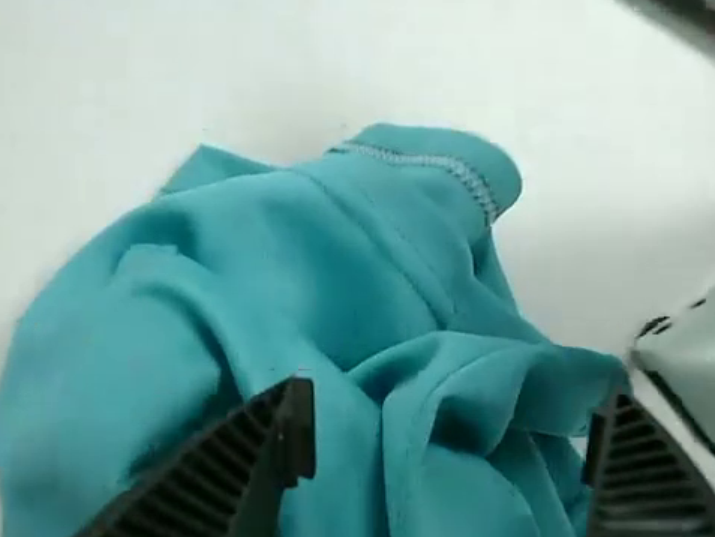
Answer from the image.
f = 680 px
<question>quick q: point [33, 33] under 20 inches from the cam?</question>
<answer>yep</answer>
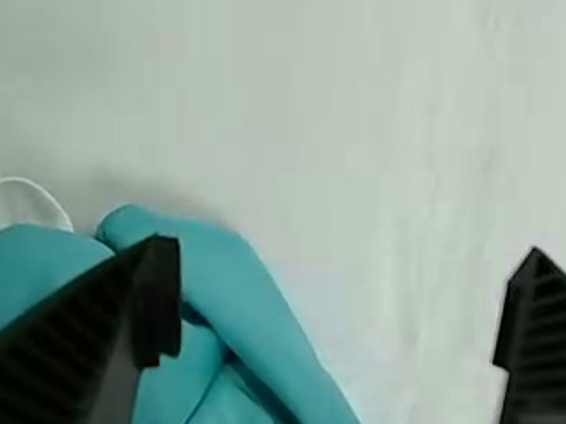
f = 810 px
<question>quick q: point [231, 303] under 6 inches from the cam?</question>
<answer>nope</answer>
